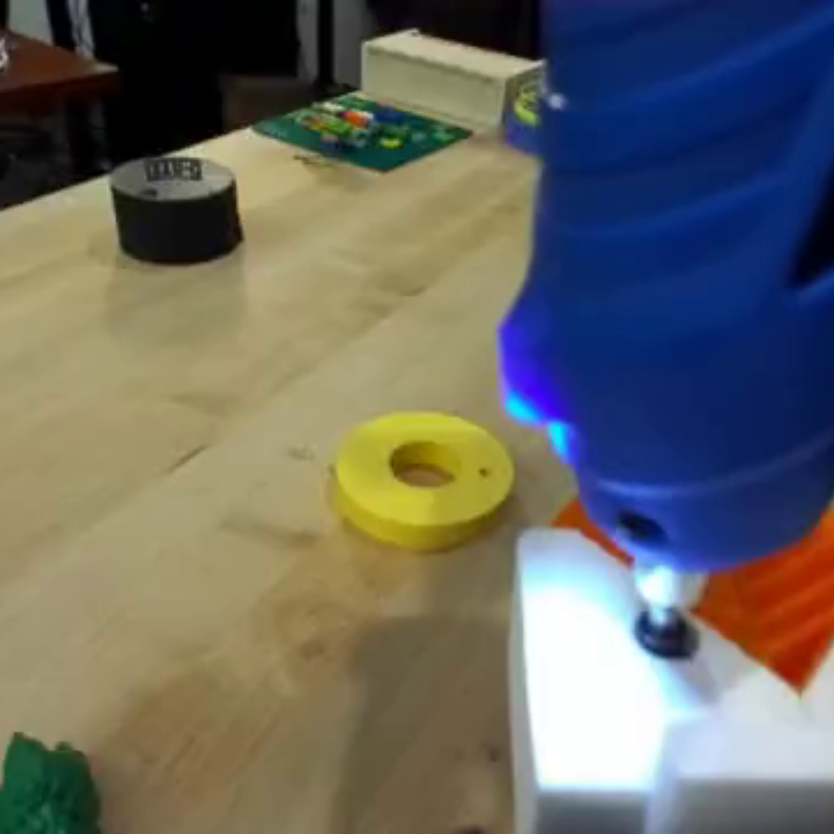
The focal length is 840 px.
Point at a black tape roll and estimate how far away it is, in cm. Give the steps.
Location: (174, 195)
Opposite edges: (117, 218), (234, 201)
Apparent size = √((234 - 117)² + (218 - 201)²) = 118 px
Actual size ≈ 8.0 cm
Distance = focal length · actual size / apparent size = 840 · 8.0 / 118 = 56.9 cm
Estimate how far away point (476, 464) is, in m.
0.427
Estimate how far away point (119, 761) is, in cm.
29.8
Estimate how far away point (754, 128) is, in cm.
9.9
